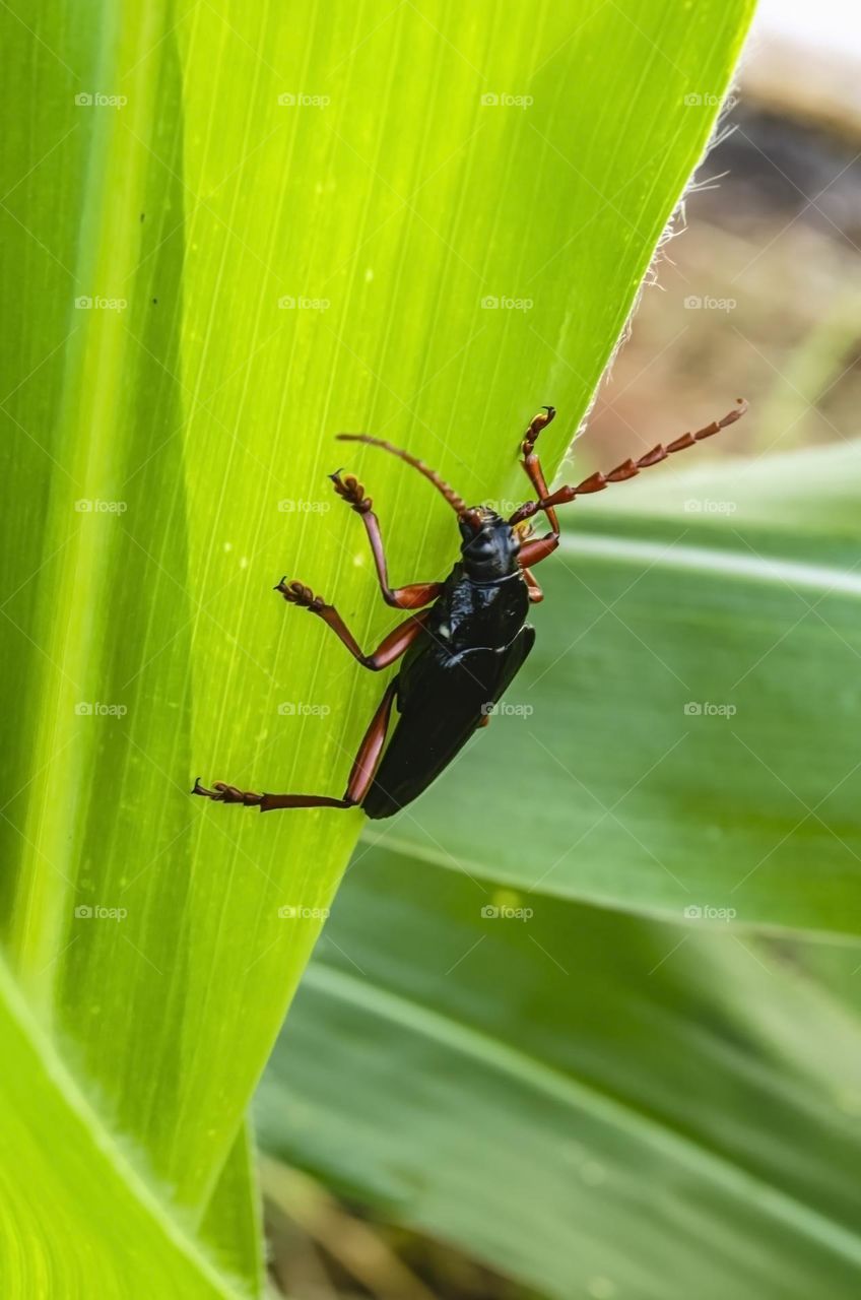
What's the 3D distance the black beetle at (445, 628) to pixel (148, 588)? In inches, please.
approximately 1.1 inches

Need the farther of the black beetle and pixel (196, 132) from the camera.
the black beetle

Give me the difference in range between pixel (635, 514) and pixel (148, 588), the first being farther. In inches, please.
approximately 1.4 inches

What's the depth to pixel (536, 20)? In inches, please.
approximately 2.4 inches

